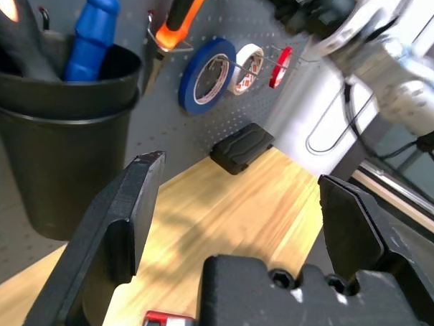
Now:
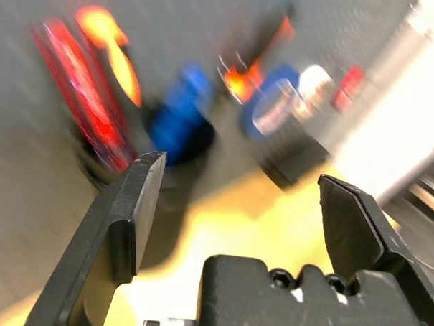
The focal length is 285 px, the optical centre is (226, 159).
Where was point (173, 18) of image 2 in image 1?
out of view
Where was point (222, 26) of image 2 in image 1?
out of view
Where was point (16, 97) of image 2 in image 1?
out of view
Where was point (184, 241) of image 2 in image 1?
hidden
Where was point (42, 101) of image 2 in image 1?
out of view
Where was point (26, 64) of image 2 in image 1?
out of view
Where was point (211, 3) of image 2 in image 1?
out of view
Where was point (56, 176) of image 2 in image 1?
out of view
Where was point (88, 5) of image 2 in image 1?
out of view
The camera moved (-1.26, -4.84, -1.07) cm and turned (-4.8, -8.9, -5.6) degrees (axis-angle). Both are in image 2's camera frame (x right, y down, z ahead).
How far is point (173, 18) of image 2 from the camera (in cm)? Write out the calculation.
Same point in image 1: out of view, so can't triangulate
Depth by eye ~ 22.1 cm
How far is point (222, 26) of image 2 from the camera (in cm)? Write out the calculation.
Same point in image 1: out of view, so can't triangulate
Depth by eye ~ 26.8 cm
